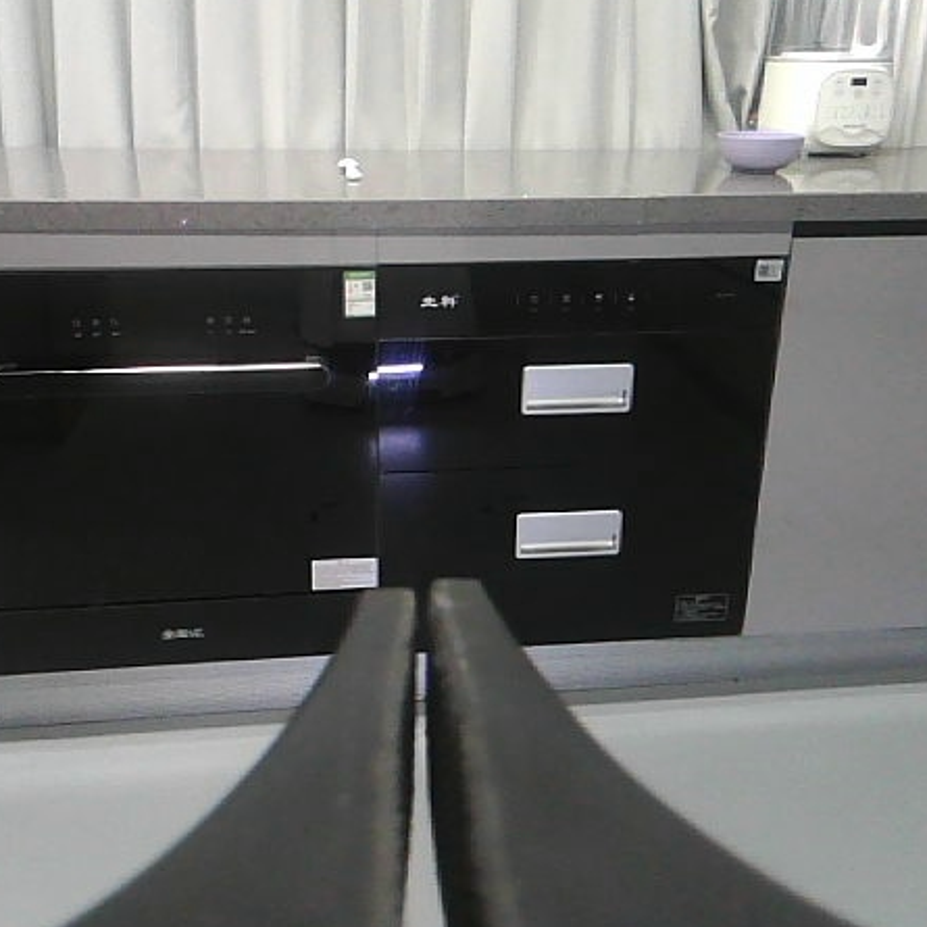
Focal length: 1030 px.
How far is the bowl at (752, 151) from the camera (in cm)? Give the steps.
Real span ≈ 11.6 cm
Endpoints: (721, 151), (800, 151)
Span in pixels = 800 − 721 = 79 px
Distance = focal length × real span / span in pixels = 1030 × 11.6 / 79 = 151.2 cm
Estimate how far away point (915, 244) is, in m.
1.475
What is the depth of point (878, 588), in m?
1.683
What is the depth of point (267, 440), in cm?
146.1
